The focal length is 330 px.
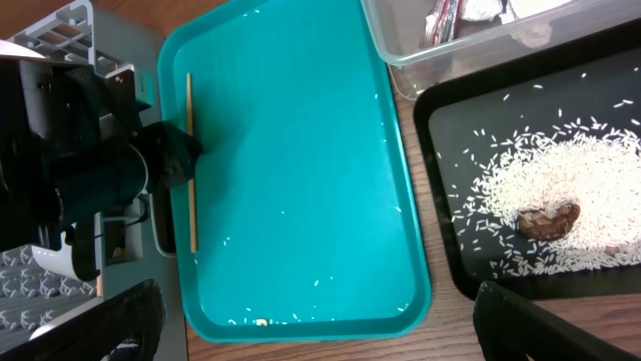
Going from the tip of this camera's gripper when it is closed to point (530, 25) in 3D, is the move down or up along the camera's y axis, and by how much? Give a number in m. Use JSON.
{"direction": "up", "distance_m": 0.134}

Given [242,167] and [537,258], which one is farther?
[242,167]

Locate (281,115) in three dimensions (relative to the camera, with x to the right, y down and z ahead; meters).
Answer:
(-0.042, -0.074, 0.381)

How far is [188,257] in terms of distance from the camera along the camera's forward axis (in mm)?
419

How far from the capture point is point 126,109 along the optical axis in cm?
31.1

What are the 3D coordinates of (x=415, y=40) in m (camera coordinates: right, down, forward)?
(0.098, -0.138, 0.324)

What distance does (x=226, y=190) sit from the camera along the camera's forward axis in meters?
0.41

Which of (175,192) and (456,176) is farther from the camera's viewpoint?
(175,192)

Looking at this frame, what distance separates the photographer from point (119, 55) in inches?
15.91

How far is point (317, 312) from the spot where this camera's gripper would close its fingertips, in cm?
27.7

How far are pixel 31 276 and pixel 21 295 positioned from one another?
30 mm

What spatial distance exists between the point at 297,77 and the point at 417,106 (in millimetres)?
149

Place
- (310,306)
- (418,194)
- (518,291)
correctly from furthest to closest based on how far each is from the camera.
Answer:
(310,306), (418,194), (518,291)

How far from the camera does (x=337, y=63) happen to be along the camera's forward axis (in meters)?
0.36

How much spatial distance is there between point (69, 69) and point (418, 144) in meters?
0.29

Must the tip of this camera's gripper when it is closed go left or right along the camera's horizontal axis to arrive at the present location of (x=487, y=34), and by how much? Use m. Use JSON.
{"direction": "right", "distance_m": 0.111}

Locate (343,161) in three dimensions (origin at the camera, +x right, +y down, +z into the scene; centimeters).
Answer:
(2.7, -1.8, 34.9)

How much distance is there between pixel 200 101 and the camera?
0.43 meters

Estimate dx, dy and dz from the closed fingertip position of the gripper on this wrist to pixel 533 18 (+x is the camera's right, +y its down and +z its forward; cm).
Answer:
(13.4, -13.4, 10.5)

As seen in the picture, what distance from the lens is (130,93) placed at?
0.32 m

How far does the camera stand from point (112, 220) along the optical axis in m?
0.37

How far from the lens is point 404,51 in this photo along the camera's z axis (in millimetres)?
326

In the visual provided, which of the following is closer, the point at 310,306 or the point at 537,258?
the point at 537,258

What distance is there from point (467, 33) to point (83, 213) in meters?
0.36

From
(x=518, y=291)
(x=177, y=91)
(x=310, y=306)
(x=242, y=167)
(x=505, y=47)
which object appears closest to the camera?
(x=505, y=47)

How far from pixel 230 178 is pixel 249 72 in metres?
0.13

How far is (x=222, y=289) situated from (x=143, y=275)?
95 mm
